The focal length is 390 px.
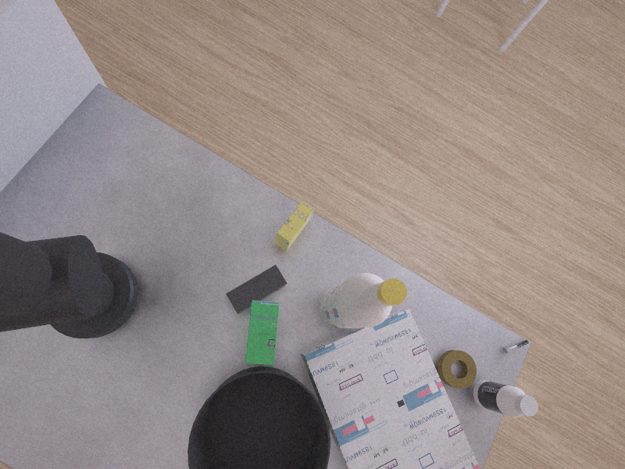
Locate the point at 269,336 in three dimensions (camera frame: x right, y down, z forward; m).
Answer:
(-0.059, 0.138, 0.531)

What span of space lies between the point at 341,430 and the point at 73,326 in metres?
0.462

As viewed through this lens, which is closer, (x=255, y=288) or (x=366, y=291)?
(x=366, y=291)

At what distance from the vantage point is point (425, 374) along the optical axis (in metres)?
0.666

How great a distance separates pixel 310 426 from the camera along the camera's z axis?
2.204ft

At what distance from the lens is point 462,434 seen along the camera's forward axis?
0.651 meters

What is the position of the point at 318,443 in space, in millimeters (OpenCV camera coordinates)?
(9, 336, 631)

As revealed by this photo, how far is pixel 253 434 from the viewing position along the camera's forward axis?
65.7 cm

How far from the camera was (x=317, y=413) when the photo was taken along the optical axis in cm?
63.4

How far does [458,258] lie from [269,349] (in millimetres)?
1418

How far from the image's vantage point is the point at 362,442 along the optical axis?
2.058 feet

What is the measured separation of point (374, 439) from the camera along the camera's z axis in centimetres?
63.1

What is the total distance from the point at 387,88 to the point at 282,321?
154.1 centimetres

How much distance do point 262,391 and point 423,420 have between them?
0.273 m

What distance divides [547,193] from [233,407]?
6.019 ft

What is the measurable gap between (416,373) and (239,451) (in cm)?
32.2

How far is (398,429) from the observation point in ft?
2.097

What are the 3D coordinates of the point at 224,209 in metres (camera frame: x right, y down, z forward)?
(-0.167, -0.047, 0.745)

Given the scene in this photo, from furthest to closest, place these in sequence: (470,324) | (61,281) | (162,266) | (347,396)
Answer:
(470,324), (162,266), (347,396), (61,281)

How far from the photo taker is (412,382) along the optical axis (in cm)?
66.0

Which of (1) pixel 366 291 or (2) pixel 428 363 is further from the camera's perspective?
(2) pixel 428 363

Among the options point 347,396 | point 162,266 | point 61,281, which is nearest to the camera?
point 61,281

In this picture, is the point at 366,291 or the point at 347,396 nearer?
the point at 366,291
